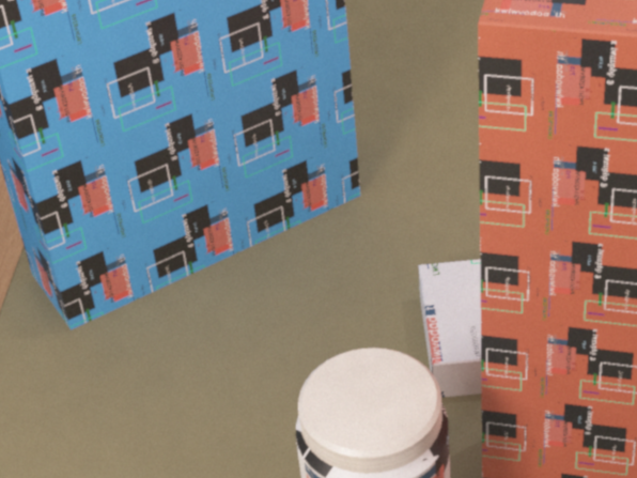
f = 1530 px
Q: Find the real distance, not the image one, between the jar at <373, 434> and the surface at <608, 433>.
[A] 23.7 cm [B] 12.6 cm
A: [B]
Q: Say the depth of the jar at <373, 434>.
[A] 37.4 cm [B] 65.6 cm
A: [B]
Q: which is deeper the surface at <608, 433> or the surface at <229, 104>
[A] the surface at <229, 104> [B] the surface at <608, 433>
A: [A]
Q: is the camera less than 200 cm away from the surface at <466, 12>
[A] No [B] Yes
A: [B]
